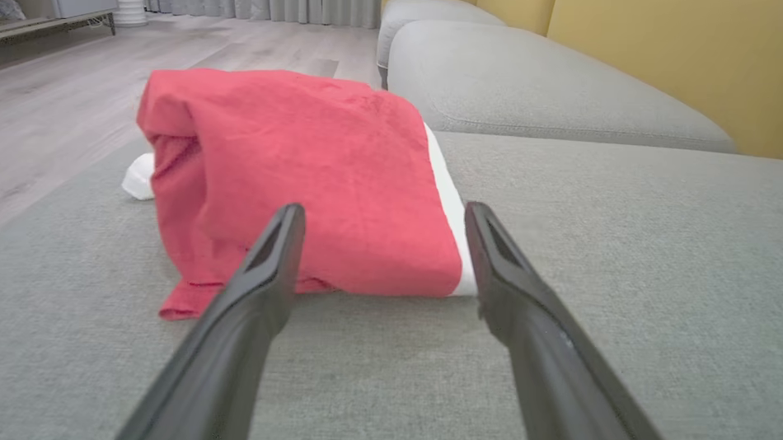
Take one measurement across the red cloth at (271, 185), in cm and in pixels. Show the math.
Physical span ≈ 16.7 cm
Endpoints: (155, 196), (431, 172)
Span in the image = sqrt((431 - 155)^2 + (196 - 172)^2) = 277 px
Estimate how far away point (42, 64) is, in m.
1.86
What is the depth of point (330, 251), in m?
0.18
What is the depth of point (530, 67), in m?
0.85
